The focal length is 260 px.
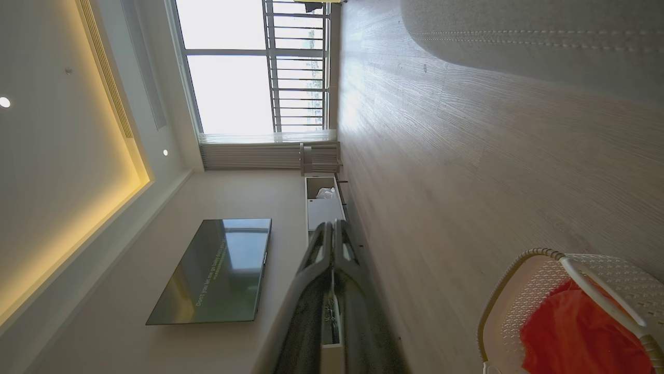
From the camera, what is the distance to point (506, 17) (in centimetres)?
17.1

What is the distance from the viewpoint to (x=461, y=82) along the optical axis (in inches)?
30.19

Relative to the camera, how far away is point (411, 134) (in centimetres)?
114.1

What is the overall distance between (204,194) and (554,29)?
11.381ft

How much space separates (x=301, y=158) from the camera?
10.480 feet

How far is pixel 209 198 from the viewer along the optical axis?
304.9cm

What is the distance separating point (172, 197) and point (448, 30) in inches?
140.33

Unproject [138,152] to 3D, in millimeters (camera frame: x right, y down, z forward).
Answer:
(-2205, -372, 2902)

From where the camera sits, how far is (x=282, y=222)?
2601mm

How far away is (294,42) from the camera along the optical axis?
322.3 cm

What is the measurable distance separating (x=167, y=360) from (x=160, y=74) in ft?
10.368

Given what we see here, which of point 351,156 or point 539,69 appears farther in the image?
point 351,156

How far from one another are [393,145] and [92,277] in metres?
2.737

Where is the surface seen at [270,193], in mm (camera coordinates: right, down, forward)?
(-727, 96, 3074)

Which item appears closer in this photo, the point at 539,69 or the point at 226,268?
the point at 539,69

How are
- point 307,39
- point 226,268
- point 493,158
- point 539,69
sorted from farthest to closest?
point 307,39 → point 226,268 → point 493,158 → point 539,69

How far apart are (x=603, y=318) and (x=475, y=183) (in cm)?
42.6

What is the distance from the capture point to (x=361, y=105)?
6.765 feet

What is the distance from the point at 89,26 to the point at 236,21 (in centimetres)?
147.7

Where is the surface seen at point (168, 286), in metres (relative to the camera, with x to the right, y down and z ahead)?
(-1.207, 0.750, 1.884)

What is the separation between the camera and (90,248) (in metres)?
2.263

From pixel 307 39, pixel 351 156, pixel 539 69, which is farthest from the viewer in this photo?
pixel 307 39

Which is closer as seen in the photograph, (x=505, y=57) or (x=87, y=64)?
(x=505, y=57)
